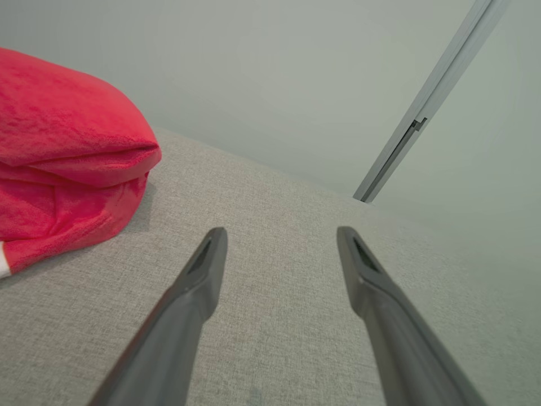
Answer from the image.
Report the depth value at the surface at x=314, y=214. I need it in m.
0.349 m.
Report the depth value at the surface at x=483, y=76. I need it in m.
0.593 m.
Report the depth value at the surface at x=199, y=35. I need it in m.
0.586 m.
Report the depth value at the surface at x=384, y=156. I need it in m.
0.708 m.
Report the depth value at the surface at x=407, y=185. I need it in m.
0.748 m.
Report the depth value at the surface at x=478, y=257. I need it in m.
0.448 m.
